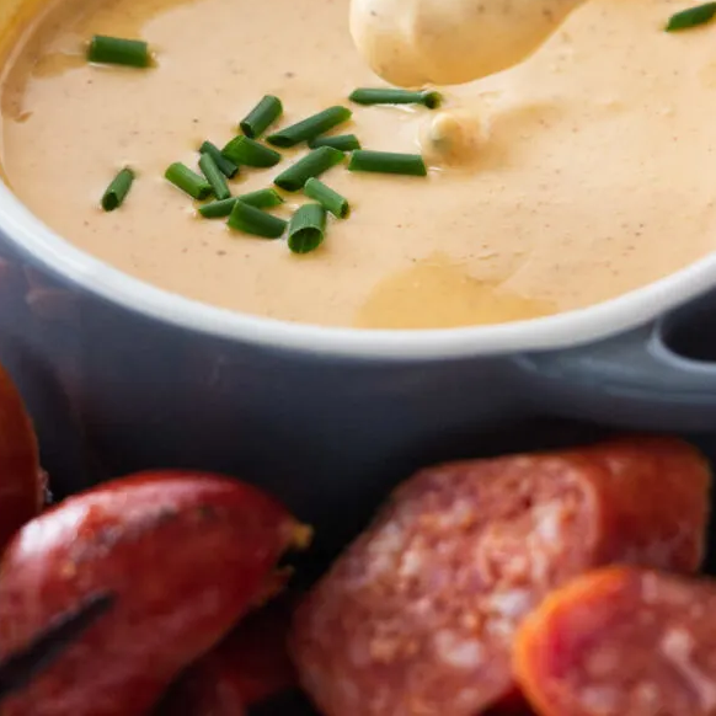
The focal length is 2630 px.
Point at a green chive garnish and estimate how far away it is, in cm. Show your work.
Pixel: (394, 96)
Opposite edges: (350, 95), (441, 97)
Size in the image = √((441 - 350)² + (97 - 95)²) = 91 px
Actual size ≈ 1.1 cm
Depth = focal length · actual size / size in the image = 2630 · 1.1 / 91 = 31.8 cm
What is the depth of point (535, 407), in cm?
27.0
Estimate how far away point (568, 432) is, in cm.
27.2
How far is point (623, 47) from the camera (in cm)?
32.7
